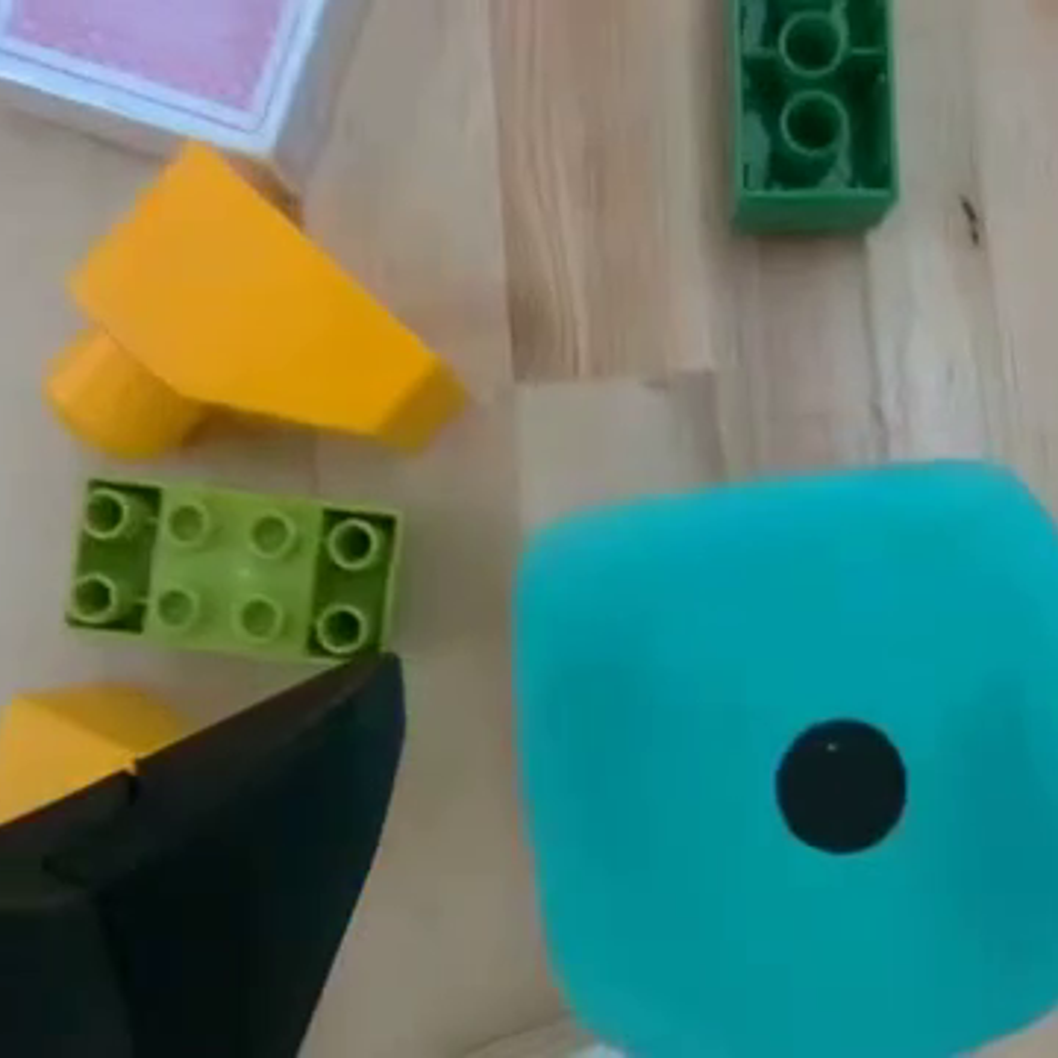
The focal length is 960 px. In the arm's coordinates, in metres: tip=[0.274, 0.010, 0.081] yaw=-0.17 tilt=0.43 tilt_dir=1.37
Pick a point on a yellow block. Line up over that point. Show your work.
Yellow block: pixel (74, 736)
Where the gripper would land: (746, 693)
Offset right in the image ≈ -0.113 m
Offset up in the image ≈ -0.014 m
Image right, in the arm's axes = (cos(yaw), sin(yaw)) = (cos(-0.17), sin(-0.17)) = (0.986, -0.169)
Image up, in the arm's axes = (-sin(yaw), cos(yaw)) = (0.169, 0.986)
Move = offset right * image right + offset up * image up = -0.113 * (0.986, -0.169) + (-0.014) * (0.169, 0.986) = (-0.114, 0.005) m
Goal = tip + move = (0.274, 0.010) + (-0.114, 0.005) = (0.160, 0.015) m
Length of the move = sqrt((-0.114)^2 + 0.005^2) = 0.114 m
Lined up already (within 0.02 m)? 0.114 >= 0.02, so no
